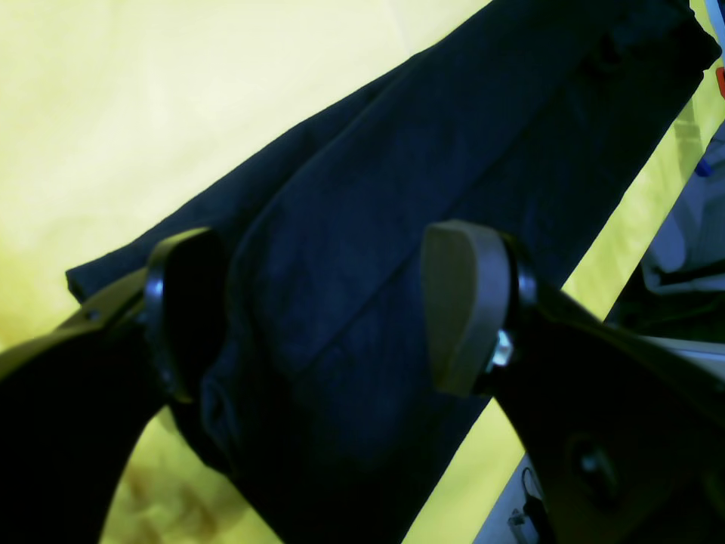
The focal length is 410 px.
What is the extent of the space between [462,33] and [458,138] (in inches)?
2.58

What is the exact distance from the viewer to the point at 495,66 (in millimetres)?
271

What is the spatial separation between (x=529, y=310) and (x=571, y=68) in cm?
31.4

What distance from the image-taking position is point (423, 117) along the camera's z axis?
0.766 ft

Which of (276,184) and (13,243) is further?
(276,184)

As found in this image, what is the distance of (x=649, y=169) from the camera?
420 millimetres

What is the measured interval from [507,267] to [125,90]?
0.15 meters

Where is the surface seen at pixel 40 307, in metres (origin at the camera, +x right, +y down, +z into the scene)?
(-0.111, 0.012, 0.132)

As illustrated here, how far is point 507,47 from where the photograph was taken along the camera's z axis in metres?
0.28

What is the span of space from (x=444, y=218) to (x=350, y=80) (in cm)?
9.2

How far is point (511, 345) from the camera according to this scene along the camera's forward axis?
8.4 centimetres

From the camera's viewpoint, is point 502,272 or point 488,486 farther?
point 488,486

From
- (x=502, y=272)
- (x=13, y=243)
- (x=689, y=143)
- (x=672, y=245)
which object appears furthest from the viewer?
(x=672, y=245)

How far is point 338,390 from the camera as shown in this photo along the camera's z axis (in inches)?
7.60

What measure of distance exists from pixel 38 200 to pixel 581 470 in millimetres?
170

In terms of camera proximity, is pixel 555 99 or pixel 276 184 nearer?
pixel 276 184

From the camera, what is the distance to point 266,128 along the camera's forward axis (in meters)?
0.18

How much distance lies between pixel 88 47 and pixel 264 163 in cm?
7.6

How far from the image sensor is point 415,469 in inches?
8.63

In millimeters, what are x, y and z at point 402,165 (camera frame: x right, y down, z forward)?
(21, -57, 223)

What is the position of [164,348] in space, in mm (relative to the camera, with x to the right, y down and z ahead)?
(-40, 15, 80)

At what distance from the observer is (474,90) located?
259 mm

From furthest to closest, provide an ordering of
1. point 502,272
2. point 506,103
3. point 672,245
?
point 672,245 > point 506,103 > point 502,272
